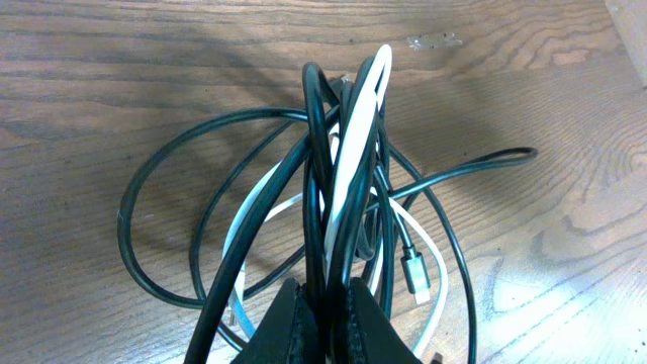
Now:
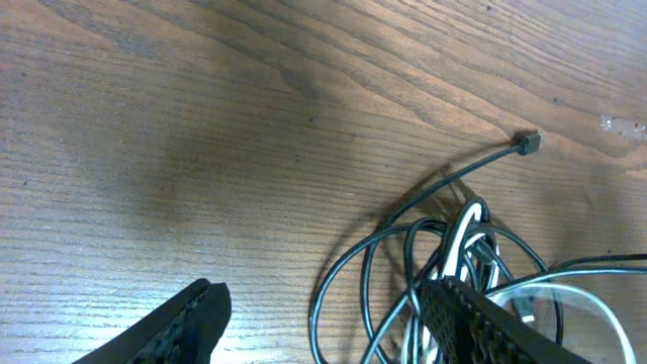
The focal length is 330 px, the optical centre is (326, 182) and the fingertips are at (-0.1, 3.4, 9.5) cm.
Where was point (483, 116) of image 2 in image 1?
[277, 84]
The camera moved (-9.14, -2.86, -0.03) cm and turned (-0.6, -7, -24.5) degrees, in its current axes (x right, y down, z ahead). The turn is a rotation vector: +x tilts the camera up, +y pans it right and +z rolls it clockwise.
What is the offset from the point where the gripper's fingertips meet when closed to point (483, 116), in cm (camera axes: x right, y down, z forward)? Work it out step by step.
Match in image 1: (277, 84)
Lens distortion: small
With the camera's turn undone = (277, 84) rotated by (0.6, 7, 24.5) degrees = (362, 78)
Parallax in x = 362 - 483 = -121 px
Pixels from centre = 362 - 326 = 36 px
Depth = (focal length * move right - pixels from centre * move ahead) / parallax = (330 * (-9.14) - 36 * (-0.03)) / (-121) = (-3016.2 - (-1.08)) / (-121) = -3015.12 / (-121) = 24.9 cm
Right of the camera ~ 12.1 cm
Down from the camera ~ -5.0 cm
Offset = (right, down, depth) - fingertips = (12.1, -5.0, 24.9) - (-0.1, 3.4, 9.5) = (12.2, -8.4, 15.4) cm
Between the fingers? no
